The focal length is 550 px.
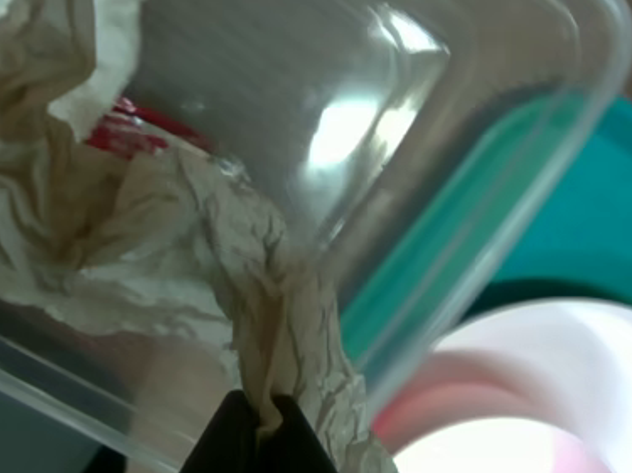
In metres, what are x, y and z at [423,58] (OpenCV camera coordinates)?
(0.046, -0.078, 0.241)

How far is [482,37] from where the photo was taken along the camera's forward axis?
0.242 m

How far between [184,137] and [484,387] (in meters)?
0.187

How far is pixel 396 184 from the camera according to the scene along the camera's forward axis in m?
0.256

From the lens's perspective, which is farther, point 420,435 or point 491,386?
point 491,386

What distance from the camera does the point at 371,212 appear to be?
259 mm

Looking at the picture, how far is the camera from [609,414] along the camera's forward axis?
297 millimetres

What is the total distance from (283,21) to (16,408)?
0.767ft

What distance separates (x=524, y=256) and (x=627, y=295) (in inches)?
2.25

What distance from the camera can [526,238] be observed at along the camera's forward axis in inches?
10.61

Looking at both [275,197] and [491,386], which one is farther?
[491,386]

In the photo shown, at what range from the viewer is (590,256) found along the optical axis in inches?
10.84

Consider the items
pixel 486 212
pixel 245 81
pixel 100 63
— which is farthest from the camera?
pixel 486 212

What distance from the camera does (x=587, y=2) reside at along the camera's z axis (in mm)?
243

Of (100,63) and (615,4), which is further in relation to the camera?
(615,4)

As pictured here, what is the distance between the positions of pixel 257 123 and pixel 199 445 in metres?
0.187

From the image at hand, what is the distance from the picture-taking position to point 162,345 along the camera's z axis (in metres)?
0.271

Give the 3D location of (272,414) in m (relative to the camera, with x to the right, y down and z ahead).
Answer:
(-0.007, 0.027, 0.083)

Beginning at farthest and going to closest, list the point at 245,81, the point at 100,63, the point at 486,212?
the point at 486,212, the point at 245,81, the point at 100,63

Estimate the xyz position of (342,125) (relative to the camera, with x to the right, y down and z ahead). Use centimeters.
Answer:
(1.1, -5.0, 24.6)

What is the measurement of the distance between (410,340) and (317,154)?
0.103 meters

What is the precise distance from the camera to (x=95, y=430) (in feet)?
0.917

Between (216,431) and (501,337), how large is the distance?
0.746 feet
